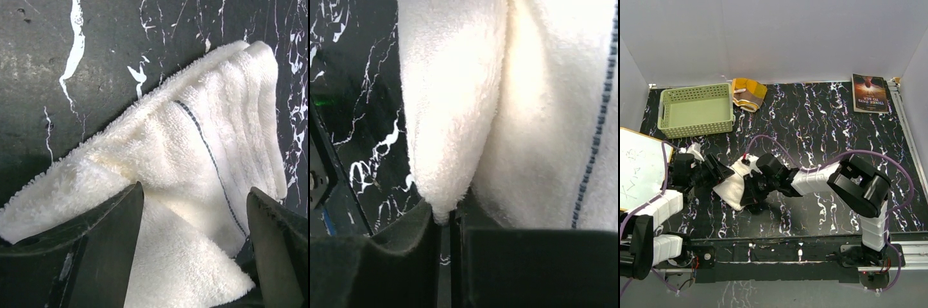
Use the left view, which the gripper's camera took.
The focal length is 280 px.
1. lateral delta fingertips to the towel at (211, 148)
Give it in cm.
right by 1.3cm
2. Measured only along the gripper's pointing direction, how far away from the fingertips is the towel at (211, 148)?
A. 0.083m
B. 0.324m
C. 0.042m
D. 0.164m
C
